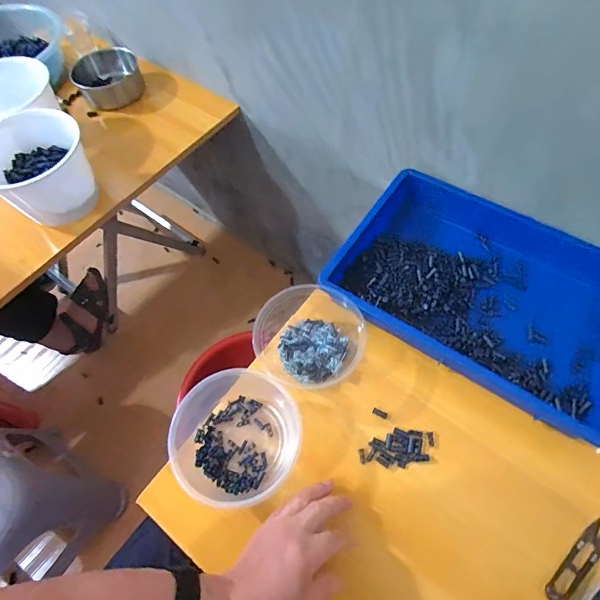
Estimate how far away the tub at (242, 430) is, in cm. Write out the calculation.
Edge pixels: (234, 369), (234, 508)
True span ≈ 16.2 cm
Span in the image = 508 − 369 = 139 px
Focal length ≈ 400 px
Depth = focal length × true span / span in the image = 400 × 16.2 / 139 = 46.6 cm
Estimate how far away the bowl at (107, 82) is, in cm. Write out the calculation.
Edge pixels: (72, 83), (137, 59)
True span ≈ 14.6 cm
Span in the image = √((137 − 72)² + (83 − 59)²) = 69 px
Depth = focal length × true span / span in the image = 400 × 14.6 / 69 = 84.6 cm
